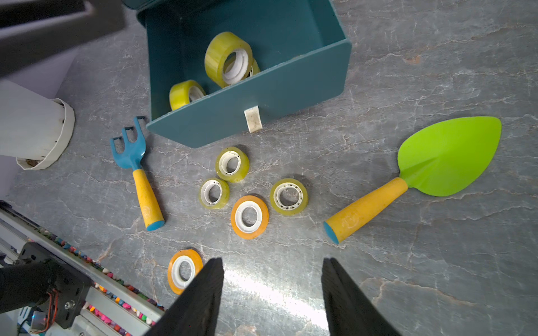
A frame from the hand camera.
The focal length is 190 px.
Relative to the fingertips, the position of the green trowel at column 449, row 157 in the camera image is higher.
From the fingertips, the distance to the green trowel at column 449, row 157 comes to 24.0 cm.
